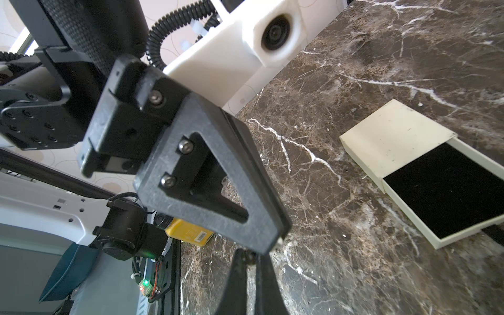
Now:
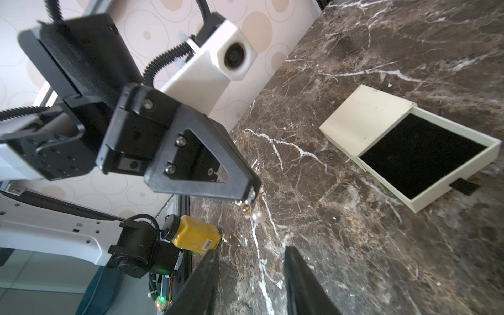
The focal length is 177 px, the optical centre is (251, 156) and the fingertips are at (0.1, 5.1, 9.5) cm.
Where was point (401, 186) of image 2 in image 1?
[427, 219]
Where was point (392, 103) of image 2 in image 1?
[429, 128]
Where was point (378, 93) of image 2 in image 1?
[413, 114]
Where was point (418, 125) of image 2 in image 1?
[453, 157]
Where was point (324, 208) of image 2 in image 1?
[334, 223]
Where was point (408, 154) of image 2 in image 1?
[436, 186]
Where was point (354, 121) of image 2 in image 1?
[382, 138]
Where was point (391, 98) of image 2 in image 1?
[428, 123]
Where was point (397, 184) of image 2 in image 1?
[423, 216]
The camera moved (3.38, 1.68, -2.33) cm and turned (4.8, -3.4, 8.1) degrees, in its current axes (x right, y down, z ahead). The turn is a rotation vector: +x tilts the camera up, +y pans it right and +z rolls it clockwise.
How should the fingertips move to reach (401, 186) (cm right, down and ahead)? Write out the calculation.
Same point in image 1: (427, 219)
Lens distortion: small
With the camera's turn undone = (427, 219) rotated by (-4.8, 3.4, -8.1) degrees = (464, 212)
Disparity in x = 464 - 401 = 63 px
Pixels from centre = 464 - 251 = 213 px
Depth = (focal length * move right - pixels from centre * move ahead) / disparity = (177 * 3.38 - 213 * (-2.33)) / 63 = (598.26 - (-496.29)) / 63 = 1094.55 / 63 = 17.4 cm
Right of the camera ≈ 14.8 cm
Down from the camera ≈ 2.7 cm
From the fingertips = (right, down, depth) - fingertips = (14.8, 2.7, 17.4) - (0.1, 5.1, 9.5) = (14.7, -2.4, 7.9) cm
Between the fingers? no
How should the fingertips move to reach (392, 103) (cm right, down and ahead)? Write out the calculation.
Same point in image 1: (429, 128)
Lens distortion: small
With the camera's turn undone = (429, 128) rotated by (-4.8, 3.4, -8.1) degrees = (443, 115)
Disparity in x = 443 - 392 = 51 px
Pixels from centre = 443 - 251 = 192 px
Depth = (focal length * move right - pixels from centre * move ahead) / disparity = (177 * 3.38 - 192 * (-2.33)) / 51 = (598.26 - (-447.36)) / 51 = 1045.62 / 51 = 20.5 cm
Right of the camera ≈ 16.4 cm
Down from the camera ≈ -5.8 cm
From the fingertips = (right, down, depth) - fingertips = (16.4, -5.8, 20.5) - (0.1, 5.1, 9.5) = (16.3, -10.9, 11.0) cm
Between the fingers? no
